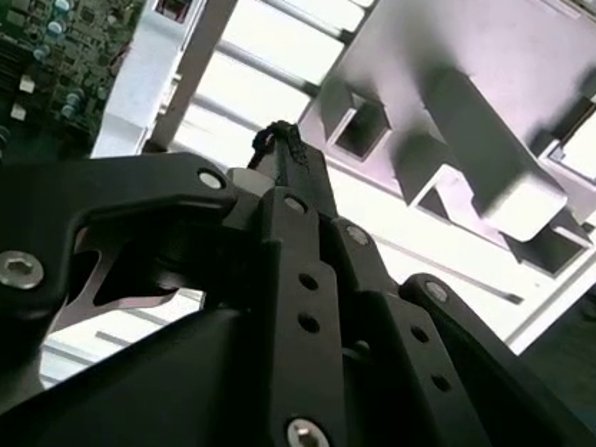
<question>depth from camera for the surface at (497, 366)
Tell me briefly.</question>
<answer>Estimated at 10.9 centimeters.</answer>
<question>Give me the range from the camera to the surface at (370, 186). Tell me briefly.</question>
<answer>Estimated at 41.3 centimeters.</answer>
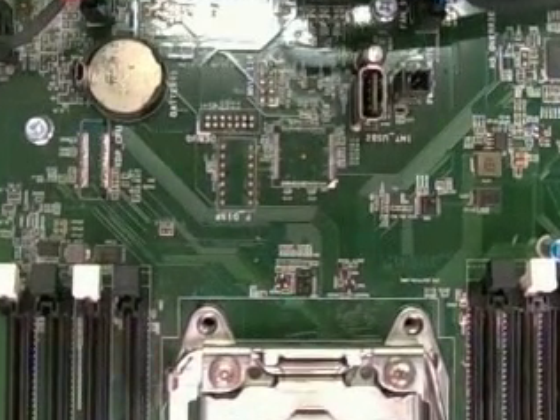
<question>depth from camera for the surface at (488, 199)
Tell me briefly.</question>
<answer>Estimated at 19.7 centimeters.</answer>
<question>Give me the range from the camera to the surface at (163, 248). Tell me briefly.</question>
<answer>Estimated at 19.2 centimeters.</answer>
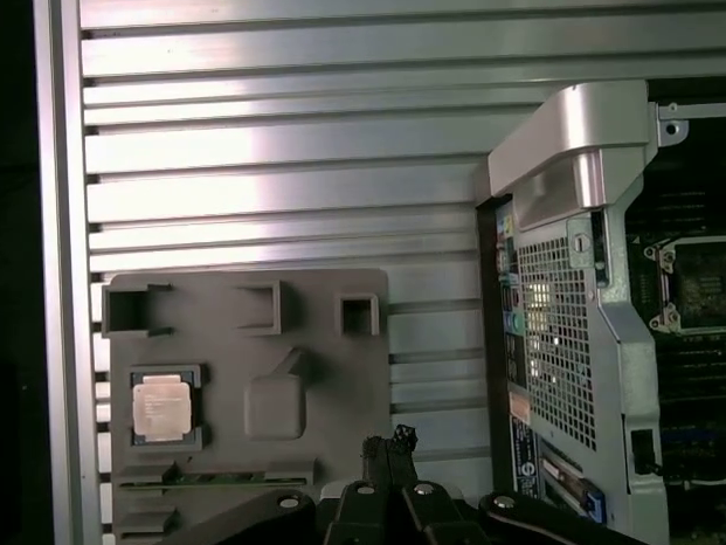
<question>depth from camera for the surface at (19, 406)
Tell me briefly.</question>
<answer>Estimated at 117.3 centimeters.</answer>
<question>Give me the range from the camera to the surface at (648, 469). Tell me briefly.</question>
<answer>Estimated at 20.5 centimeters.</answer>
